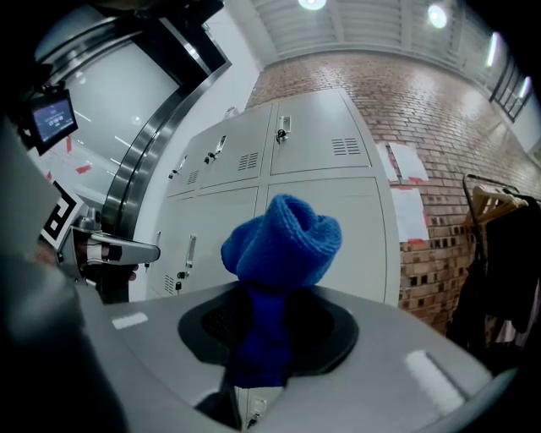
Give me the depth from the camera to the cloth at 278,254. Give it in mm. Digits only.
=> 64
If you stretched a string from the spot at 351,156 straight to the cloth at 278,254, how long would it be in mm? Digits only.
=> 333
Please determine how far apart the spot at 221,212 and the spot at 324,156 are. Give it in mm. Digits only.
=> 329
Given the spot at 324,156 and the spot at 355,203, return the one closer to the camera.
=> spot at 355,203
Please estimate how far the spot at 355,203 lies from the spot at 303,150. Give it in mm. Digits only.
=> 200
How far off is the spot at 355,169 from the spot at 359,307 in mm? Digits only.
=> 301
